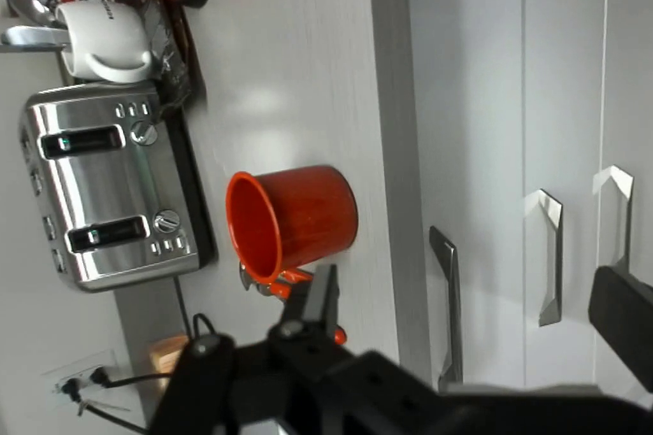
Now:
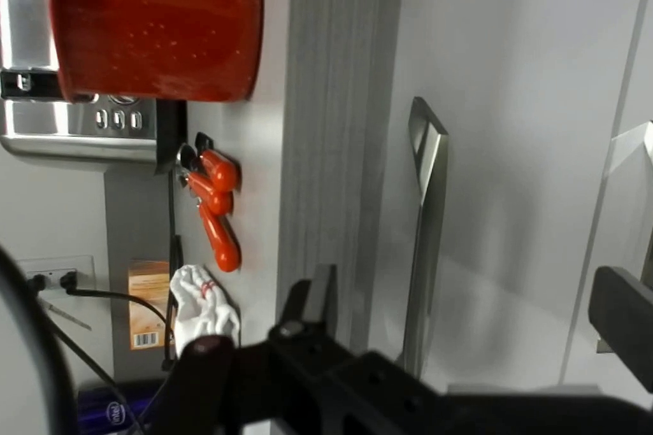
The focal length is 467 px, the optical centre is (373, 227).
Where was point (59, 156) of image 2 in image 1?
[127, 284]
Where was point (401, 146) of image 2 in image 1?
[431, 255]
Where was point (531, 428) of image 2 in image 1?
on the gripper
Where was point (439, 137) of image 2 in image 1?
[452, 249]
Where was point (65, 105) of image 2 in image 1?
[127, 245]
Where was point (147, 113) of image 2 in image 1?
[187, 234]
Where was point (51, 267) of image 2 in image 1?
[79, 369]
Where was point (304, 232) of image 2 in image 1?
[407, 319]
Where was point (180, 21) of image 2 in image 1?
[328, 232]
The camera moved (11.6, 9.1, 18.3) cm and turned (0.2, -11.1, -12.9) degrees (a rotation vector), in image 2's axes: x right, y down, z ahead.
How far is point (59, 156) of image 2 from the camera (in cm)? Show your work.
Match in image 1: (127, 284)
Lens distortion: small
Corrected for the turn = (127, 284) rotated by (-0.2, 11.1, 12.9) degrees = (226, 239)
Parallax in x = 226 − 59 = 167 px
Pixels from centre = 226 − 373 = -147 px
Depth = (focal length × move right − pixels from centre × move ahead) ÷ parallax = (467 × 11.6 − (-147) × 18.3) ÷ 167 = (5417.2 − (-2690.1)) ÷ 167 = 8107.3 ÷ 167 = 48.5 cm
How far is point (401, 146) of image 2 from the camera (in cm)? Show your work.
Match in image 1: (431, 255)
Lens distortion: small
Corrected for the turn = (431, 255) rotated by (-0.2, 11.1, 12.9) degrees = (517, 281)
Parallax in y = 281 − 146 = 135 px
Pixels from centre = 281 − 227 = 54 px
Depth = (focal length × move down − pixels from centre × move ahead) ÷ parallax = (467 × 9.1 − 54 × 18.3) ÷ 135 = (4249.7 − 988.2) ÷ 135 = 3261.5 ÷ 135 = 24.2 cm
